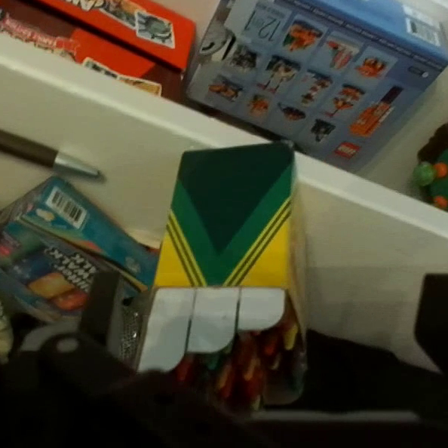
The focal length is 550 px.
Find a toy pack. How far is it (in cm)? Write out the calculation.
Location: (322, 56)
Edges: (217, 12), (412, 106)
Span in pixels = √((412 - 217)² + (106 - 12)²) = 216 px
Actual span ≈ 19.4 cm
Distance from the camera = focal length · actual span / span in pixels = 550 · 19.4 / 216 = 49.4 cm
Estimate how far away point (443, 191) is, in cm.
59.1
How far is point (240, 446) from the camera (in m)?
0.078
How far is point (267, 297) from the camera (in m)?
0.218
